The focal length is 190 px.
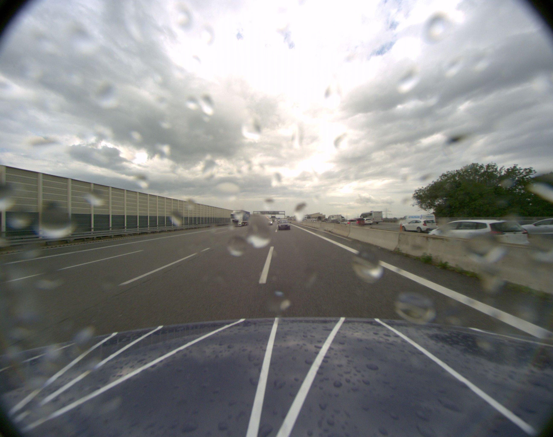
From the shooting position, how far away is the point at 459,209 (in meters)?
55.3

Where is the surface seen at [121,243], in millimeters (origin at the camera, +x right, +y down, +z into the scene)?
(-12580, 1886, 15684)

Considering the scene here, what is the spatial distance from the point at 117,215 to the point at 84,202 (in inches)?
152

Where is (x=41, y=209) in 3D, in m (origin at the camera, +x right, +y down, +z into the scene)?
(-17.89, -0.84, 14.74)

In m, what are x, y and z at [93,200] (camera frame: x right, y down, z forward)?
(-17.90, -1.98, 18.88)

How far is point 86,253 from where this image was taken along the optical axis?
11263mm

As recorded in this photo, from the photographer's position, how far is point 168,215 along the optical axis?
31.7m

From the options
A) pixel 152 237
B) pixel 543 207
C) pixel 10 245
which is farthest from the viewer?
pixel 543 207

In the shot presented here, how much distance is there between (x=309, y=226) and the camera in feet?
105

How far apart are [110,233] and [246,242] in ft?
56.1

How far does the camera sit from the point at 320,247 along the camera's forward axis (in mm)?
10486

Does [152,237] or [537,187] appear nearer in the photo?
[152,237]

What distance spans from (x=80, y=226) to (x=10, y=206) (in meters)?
4.84

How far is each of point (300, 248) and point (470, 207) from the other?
216ft

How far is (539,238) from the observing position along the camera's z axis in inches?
344

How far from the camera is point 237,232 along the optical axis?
79.5 feet

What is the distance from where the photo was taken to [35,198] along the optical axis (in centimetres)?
1444

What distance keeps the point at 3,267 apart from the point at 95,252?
338 cm

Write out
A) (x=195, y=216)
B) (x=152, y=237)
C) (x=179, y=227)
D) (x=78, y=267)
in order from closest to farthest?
1. (x=78, y=267)
2. (x=152, y=237)
3. (x=179, y=227)
4. (x=195, y=216)

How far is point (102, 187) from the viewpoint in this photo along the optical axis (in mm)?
19865

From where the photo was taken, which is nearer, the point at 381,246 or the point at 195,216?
the point at 381,246

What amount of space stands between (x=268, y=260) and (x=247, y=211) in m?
49.2
